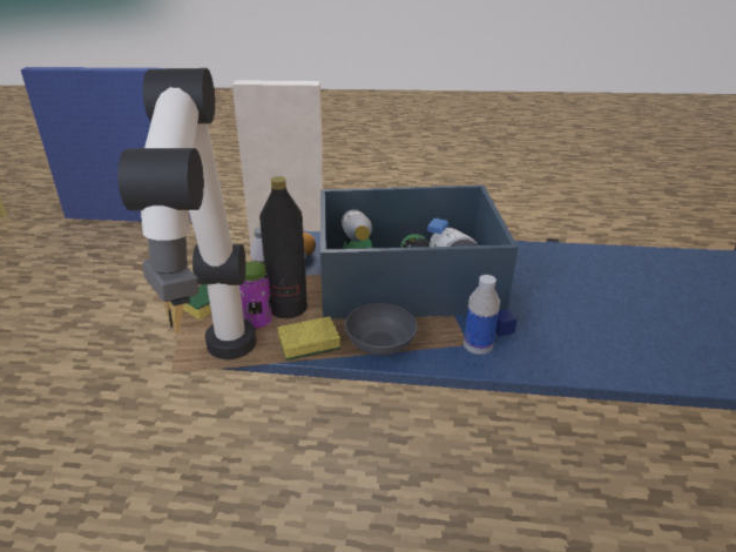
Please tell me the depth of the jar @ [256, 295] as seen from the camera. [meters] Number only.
1.20
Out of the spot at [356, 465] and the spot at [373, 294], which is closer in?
spot at [373, 294]
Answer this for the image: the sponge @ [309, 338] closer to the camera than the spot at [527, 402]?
yes
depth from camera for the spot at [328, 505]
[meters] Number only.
1.83
